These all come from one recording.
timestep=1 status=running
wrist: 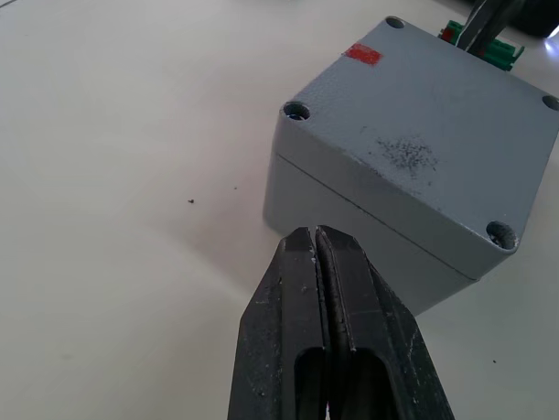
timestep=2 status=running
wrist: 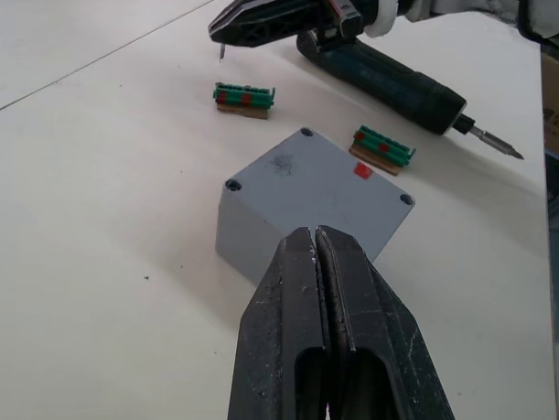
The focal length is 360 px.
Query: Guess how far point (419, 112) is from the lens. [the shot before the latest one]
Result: around 11.1 cm
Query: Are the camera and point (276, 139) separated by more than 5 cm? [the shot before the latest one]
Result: yep
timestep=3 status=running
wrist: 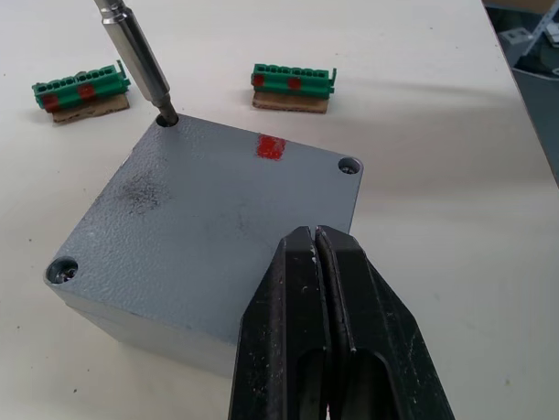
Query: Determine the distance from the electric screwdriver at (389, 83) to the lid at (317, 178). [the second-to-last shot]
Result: around 19.1 cm
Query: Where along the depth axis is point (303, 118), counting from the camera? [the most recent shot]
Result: around 21.5 cm
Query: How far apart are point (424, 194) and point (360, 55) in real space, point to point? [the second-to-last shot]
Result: around 14.7 cm
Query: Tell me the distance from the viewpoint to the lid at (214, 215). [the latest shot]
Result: around 11.0 cm
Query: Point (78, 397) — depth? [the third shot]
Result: around 13.2 cm
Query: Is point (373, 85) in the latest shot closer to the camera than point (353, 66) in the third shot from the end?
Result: nope
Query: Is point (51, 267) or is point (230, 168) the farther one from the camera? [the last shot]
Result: point (230, 168)
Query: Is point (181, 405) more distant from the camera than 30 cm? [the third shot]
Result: nope
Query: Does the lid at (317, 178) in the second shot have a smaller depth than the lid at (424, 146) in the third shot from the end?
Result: nope
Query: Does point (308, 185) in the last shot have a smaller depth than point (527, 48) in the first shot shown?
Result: yep
